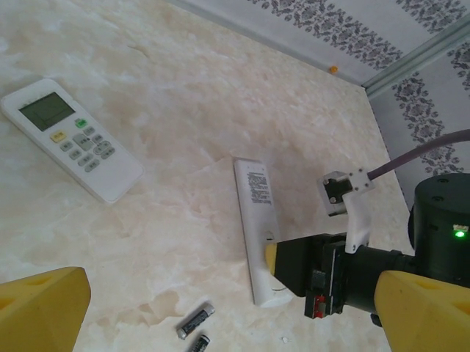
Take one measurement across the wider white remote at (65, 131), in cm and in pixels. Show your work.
True size ~ 13.2 cm
Opposite edges: (21, 89), (127, 191)
Size in pixels = sqrt((127 - 21)**2 + (191 - 89)**2) = 147 px
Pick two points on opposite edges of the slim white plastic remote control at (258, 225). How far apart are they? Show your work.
True size ~ 18.5 cm
Opposite edges: (245, 158), (274, 306)
Size in pixels = sqrt((274 - 245)**2 + (306 - 158)**2) = 151 px
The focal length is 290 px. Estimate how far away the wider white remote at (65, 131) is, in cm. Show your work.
Depth = focal length * true size / size in pixels = 290 * 13.2 / 147 = 26.0 cm
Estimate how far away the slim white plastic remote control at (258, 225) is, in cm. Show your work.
Depth = focal length * true size / size in pixels = 290 * 18.5 / 151 = 35.5 cm
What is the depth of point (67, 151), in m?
0.26
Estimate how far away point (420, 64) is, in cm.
70.4
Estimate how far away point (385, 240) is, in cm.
54.1
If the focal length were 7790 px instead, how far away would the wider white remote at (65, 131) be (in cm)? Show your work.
Depth = focal length * true size / size in pixels = 7790 * 13.2 / 147 = 699.5 cm
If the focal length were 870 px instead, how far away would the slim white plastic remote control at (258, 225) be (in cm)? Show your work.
Depth = focal length * true size / size in pixels = 870 * 18.5 / 151 = 106.6 cm
